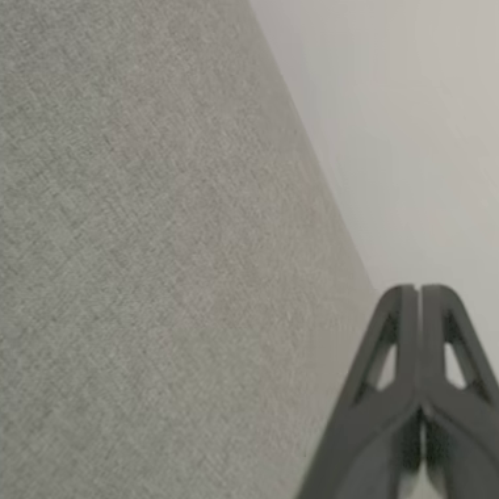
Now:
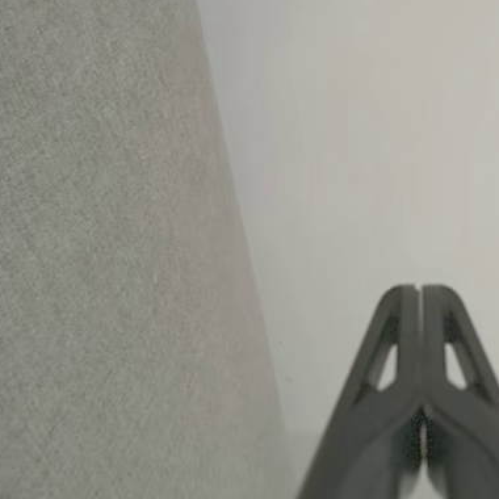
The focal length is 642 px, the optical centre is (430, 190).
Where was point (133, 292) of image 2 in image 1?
[273, 330]
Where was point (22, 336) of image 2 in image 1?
[187, 380]
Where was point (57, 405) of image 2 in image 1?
[226, 436]
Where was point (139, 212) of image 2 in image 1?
[264, 259]
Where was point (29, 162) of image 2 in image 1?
[165, 232]
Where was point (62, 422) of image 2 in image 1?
[234, 450]
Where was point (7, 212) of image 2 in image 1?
[155, 277]
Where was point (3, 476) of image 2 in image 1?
out of view
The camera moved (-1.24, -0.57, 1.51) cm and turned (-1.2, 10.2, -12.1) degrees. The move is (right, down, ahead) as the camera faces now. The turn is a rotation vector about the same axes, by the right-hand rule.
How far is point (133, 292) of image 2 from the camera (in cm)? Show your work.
Same point in image 1: (273, 330)
Lens distortion: small
Corrected for the turn = (273, 330) rotated by (1.2, -10.2, 12.1) degrees = (120, 274)
Parallax in y = 274 - 292 = -18 px
Pixels from centre = 274 - 190 = 84 px
Depth = (focal length × move down - pixels from centre × move ahead) / parallax = (642 × (-0.57) - 84 × 1.51) / (-18) = (-365.94 - 126.84) / (-18) = -492.78 / (-18) = 27.4 cm
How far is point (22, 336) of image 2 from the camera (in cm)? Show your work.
Same point in image 1: (187, 380)
Lens distortion: too large to triangulate
Estimated depth ≈ 19.7 cm
